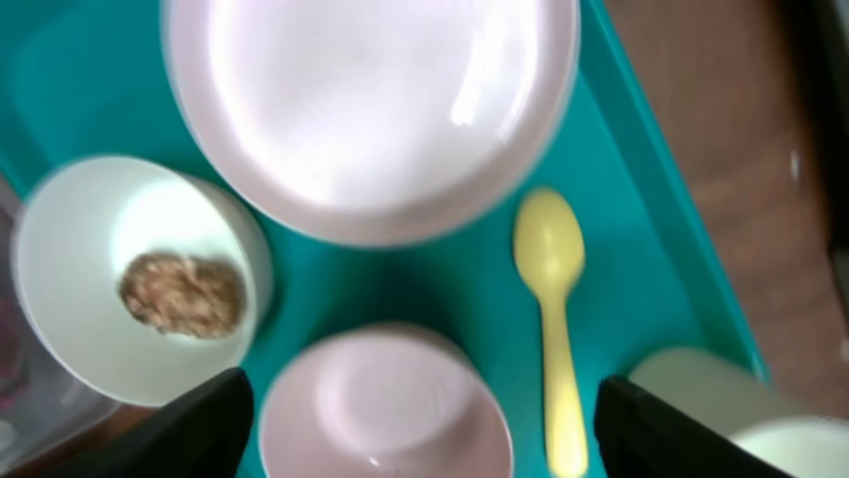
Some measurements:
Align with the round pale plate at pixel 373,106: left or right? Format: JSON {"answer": "left"}
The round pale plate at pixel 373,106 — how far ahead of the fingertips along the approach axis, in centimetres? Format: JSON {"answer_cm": 14.8}
